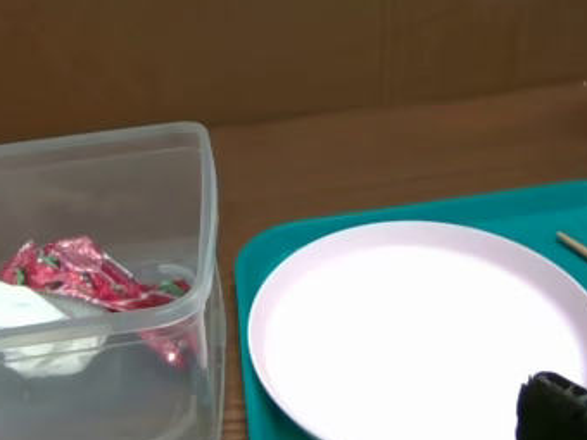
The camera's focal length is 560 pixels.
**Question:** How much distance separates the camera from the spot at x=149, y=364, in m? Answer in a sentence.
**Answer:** From the lens, the spot at x=149, y=364 is about 0.222 m away.

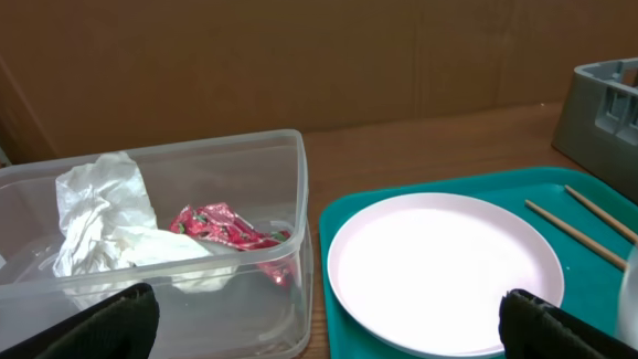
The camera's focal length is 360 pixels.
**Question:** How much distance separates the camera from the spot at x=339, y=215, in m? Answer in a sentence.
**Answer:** From the lens, the spot at x=339, y=215 is about 0.390 m away.

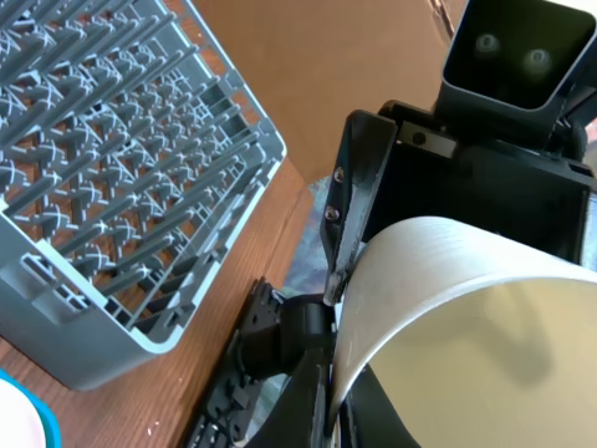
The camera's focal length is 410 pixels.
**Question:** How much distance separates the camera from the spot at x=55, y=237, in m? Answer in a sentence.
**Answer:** From the lens, the spot at x=55, y=237 is about 0.414 m away.

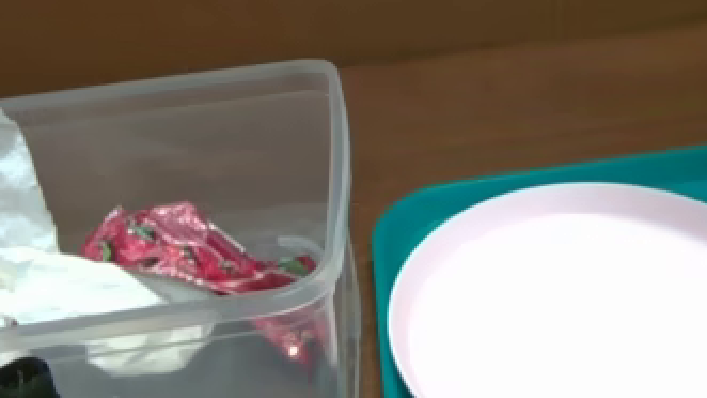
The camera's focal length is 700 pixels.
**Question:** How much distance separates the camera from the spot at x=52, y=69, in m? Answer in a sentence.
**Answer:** From the lens, the spot at x=52, y=69 is about 0.641 m away.

